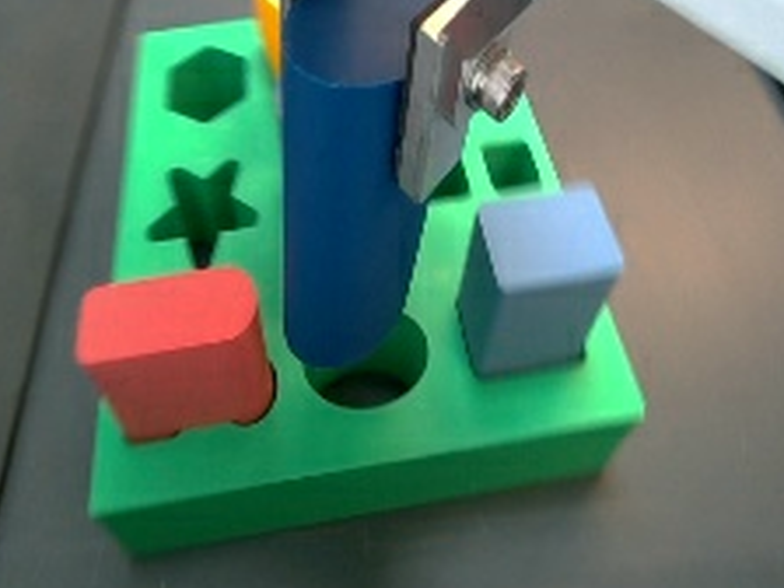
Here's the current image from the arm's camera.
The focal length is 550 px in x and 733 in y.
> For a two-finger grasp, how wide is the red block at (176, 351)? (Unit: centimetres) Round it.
6 cm
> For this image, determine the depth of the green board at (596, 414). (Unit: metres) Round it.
0.23 m
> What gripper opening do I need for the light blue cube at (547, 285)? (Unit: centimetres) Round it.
6 cm
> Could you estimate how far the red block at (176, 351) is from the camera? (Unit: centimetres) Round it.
19 cm
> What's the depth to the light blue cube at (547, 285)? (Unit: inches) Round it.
8 in
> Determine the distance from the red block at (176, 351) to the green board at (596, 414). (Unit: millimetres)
171 mm
